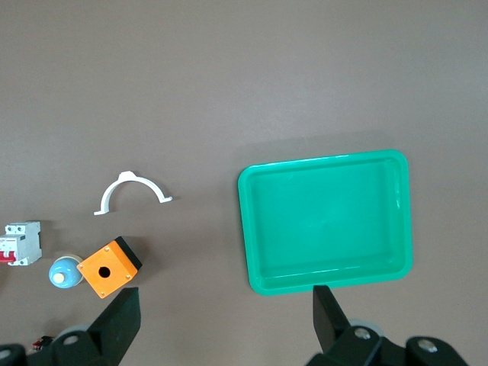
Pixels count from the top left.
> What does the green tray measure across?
Around 337 mm.
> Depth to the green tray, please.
Around 605 mm.
